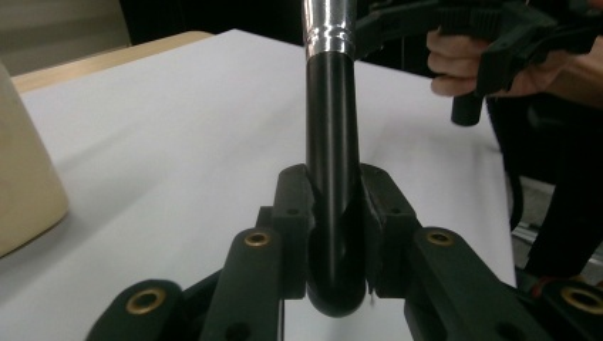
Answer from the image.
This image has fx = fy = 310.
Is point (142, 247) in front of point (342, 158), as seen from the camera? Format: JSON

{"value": false}

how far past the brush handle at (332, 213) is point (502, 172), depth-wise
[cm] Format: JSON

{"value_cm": 24.2}

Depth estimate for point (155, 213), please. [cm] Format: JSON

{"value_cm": 22.6}

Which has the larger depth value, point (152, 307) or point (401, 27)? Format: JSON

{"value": "point (401, 27)"}

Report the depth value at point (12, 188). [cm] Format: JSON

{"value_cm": 16.9}

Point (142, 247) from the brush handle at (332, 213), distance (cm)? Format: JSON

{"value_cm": 17.0}

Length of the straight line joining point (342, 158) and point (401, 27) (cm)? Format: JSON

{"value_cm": 17.6}

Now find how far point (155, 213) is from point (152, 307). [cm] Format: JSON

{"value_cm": 19.0}

